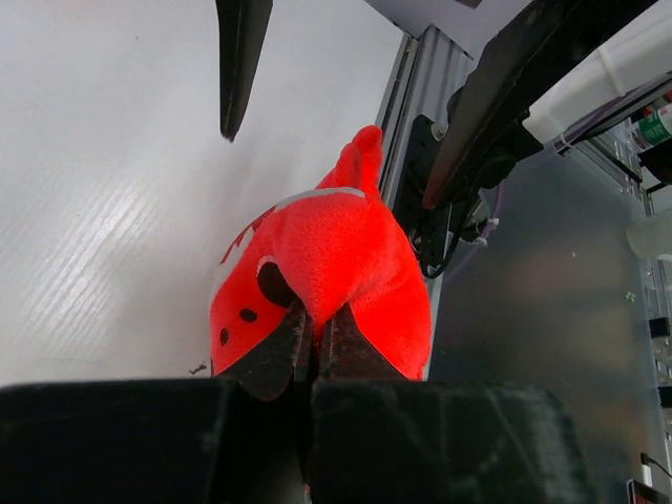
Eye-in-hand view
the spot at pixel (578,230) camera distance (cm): 64.0
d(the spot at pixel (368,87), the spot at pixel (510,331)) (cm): 33.7
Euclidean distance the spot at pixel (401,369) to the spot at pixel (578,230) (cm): 60.8
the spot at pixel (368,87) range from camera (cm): 50.0
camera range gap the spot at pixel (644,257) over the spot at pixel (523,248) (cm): 16.5
